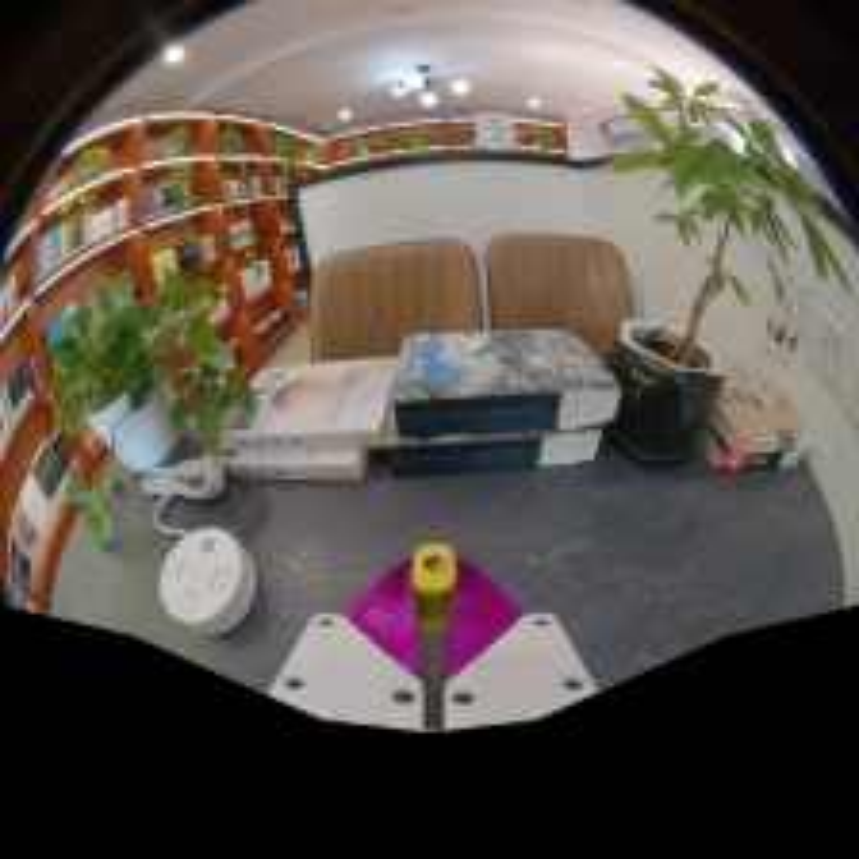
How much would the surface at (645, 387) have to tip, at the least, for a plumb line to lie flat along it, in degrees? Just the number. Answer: 3
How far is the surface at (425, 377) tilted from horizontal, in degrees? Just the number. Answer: 2
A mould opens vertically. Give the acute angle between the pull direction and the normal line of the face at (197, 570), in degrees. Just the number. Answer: 1
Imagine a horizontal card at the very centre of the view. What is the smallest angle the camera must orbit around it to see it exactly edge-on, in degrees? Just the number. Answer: 39
